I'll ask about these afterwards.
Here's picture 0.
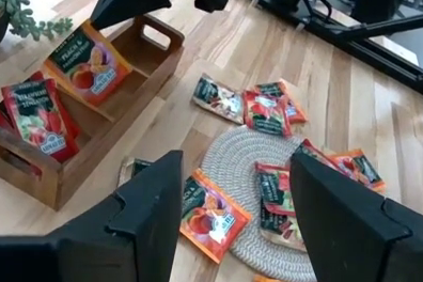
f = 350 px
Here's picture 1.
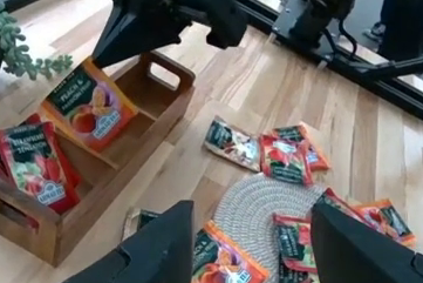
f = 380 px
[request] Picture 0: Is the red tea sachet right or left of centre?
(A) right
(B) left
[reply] B
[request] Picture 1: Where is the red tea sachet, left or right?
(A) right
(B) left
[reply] B
